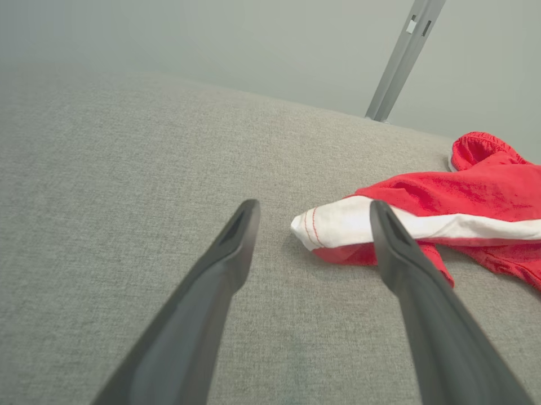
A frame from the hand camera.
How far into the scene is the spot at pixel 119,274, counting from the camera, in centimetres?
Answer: 17
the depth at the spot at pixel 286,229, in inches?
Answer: 8
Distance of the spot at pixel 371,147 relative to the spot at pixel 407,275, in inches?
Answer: 11
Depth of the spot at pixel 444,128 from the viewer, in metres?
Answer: 0.75
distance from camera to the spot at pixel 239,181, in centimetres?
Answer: 23
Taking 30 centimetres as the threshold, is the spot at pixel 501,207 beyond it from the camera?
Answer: Nope
